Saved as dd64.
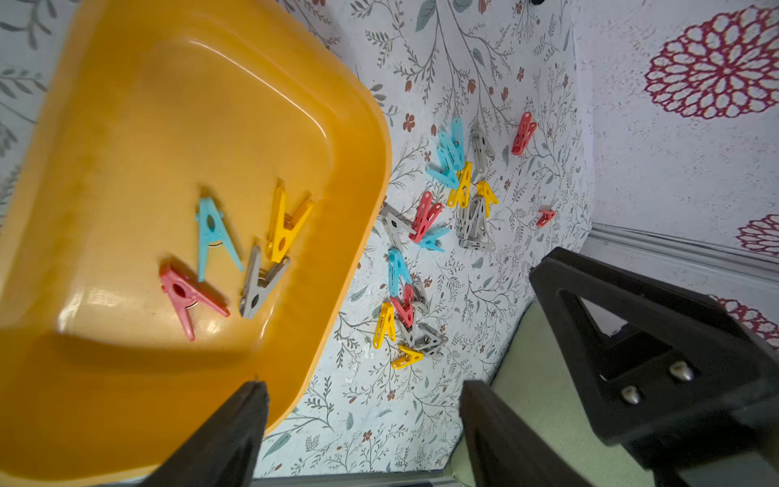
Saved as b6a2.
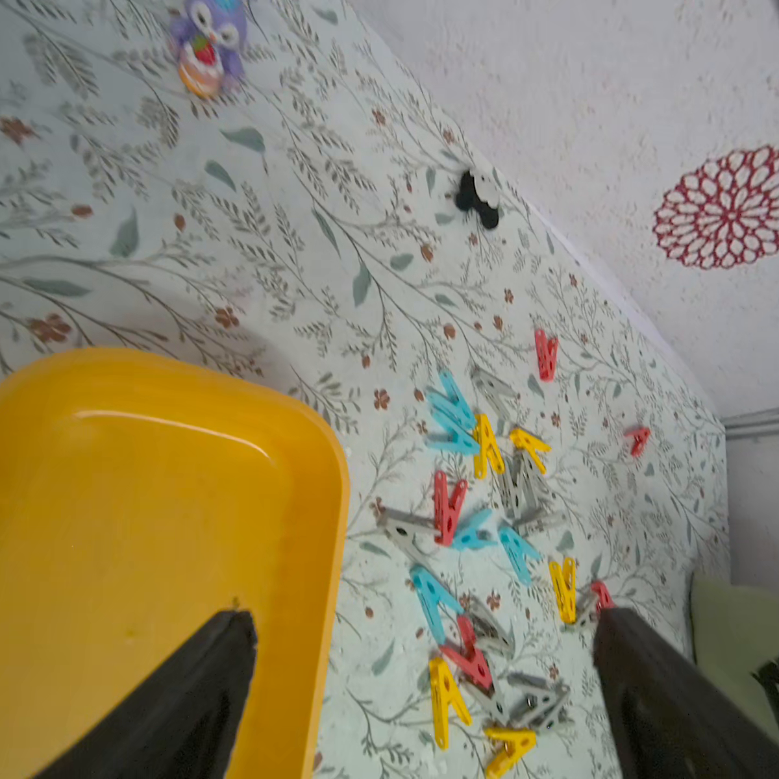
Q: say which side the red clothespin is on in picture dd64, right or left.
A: Left.
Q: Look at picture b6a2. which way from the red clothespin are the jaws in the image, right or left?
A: Left.
